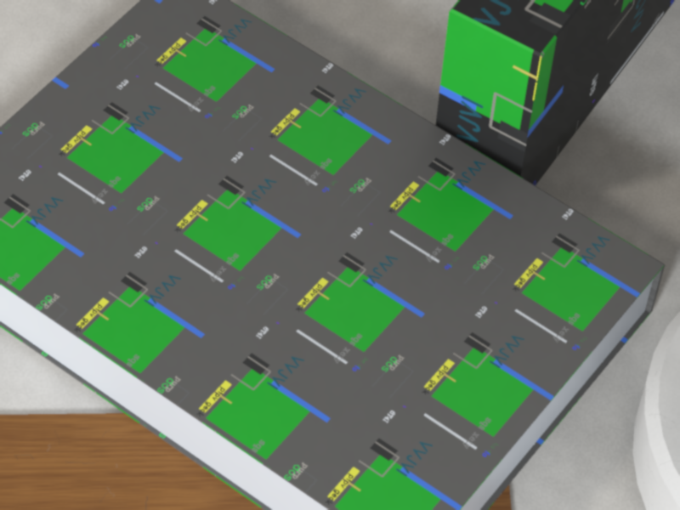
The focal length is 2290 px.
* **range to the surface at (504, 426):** 76 cm.
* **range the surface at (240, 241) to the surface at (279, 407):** 7 cm.
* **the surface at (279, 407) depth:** 76 cm.
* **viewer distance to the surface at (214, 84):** 84 cm.
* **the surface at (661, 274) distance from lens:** 81 cm.
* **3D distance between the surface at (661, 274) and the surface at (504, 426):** 9 cm.
